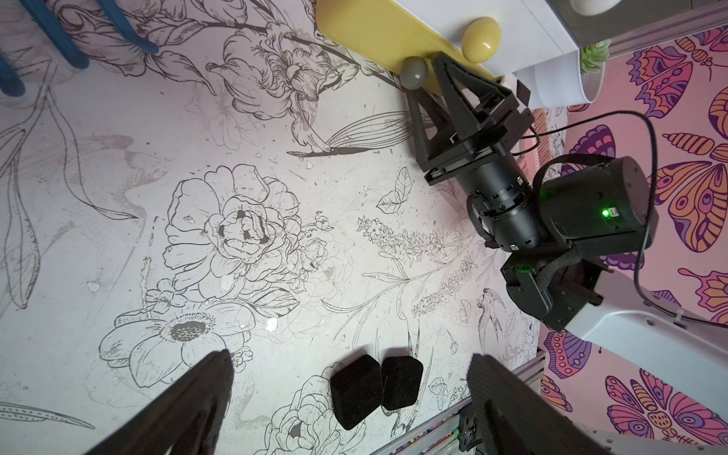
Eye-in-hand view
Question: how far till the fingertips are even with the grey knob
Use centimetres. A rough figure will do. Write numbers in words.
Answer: Twenty-two centimetres

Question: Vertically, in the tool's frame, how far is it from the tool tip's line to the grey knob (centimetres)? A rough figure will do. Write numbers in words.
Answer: Ten centimetres up

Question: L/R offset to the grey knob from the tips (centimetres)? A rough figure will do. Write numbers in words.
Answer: Six centimetres to the right

